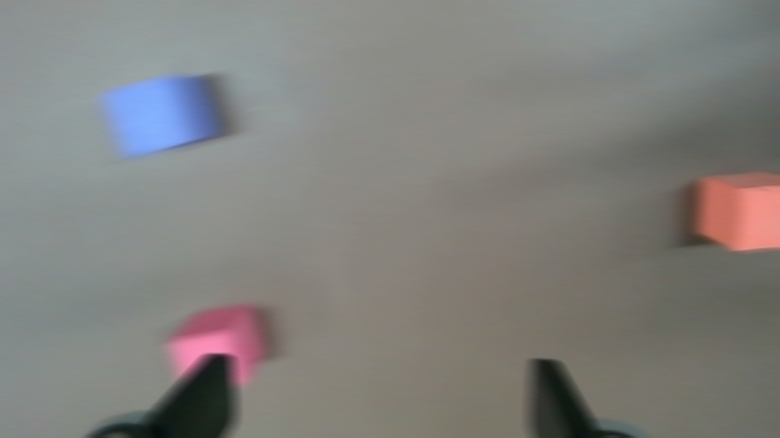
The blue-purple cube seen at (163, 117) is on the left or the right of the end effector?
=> left
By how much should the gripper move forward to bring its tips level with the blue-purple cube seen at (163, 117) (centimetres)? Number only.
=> 27.6
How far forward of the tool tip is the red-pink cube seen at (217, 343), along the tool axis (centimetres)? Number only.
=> 30.9
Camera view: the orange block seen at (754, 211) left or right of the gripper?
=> right
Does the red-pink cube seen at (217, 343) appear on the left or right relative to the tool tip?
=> left
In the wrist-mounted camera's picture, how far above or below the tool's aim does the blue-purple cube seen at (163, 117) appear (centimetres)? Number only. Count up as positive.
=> +10.5
